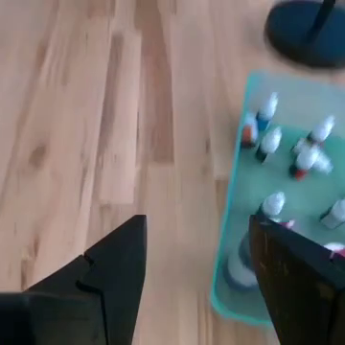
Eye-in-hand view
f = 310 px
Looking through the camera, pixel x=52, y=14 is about 47.9 centimeters away.
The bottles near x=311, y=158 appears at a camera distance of 32.9 centimeters.
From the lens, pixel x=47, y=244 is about 29.9 centimeters away.
